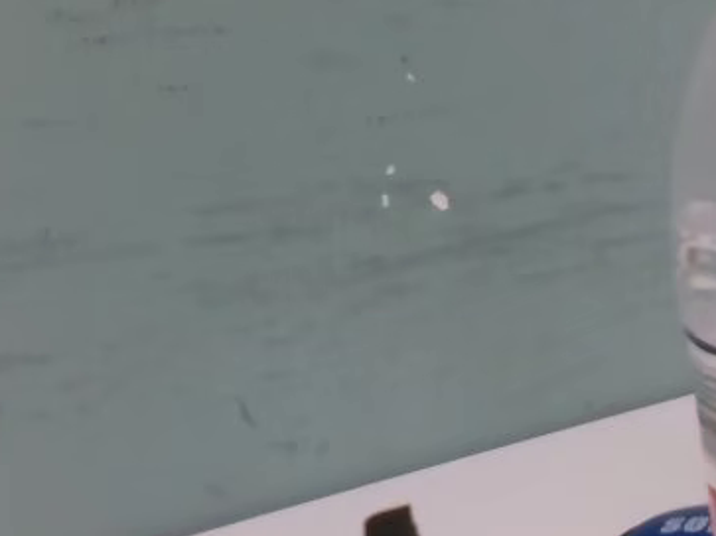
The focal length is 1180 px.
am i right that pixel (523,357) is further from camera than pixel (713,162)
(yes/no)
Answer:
Yes.
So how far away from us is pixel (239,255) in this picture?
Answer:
Around 51.8 cm.
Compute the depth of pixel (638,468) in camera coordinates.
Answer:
Approximately 52.6 cm.
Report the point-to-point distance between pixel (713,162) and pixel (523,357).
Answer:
~31.8 cm
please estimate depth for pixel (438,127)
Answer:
Approximately 53.9 cm.
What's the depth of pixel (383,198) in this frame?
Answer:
53.5 cm.
